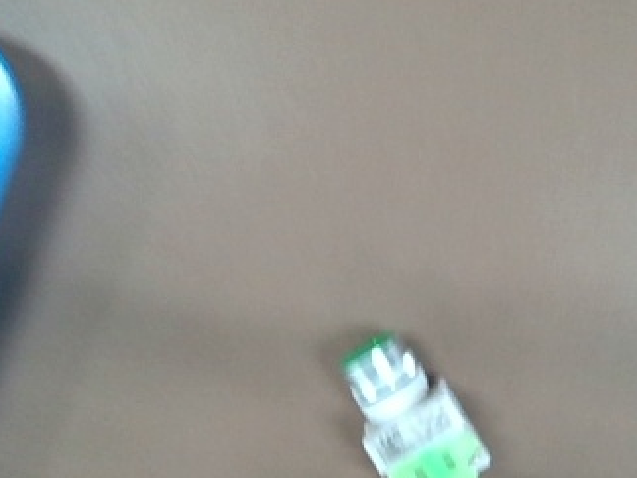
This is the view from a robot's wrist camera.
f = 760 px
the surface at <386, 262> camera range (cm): 30.1
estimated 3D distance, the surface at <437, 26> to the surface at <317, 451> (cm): 17.5
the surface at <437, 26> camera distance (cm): 29.4
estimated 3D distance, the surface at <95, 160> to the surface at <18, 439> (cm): 12.1
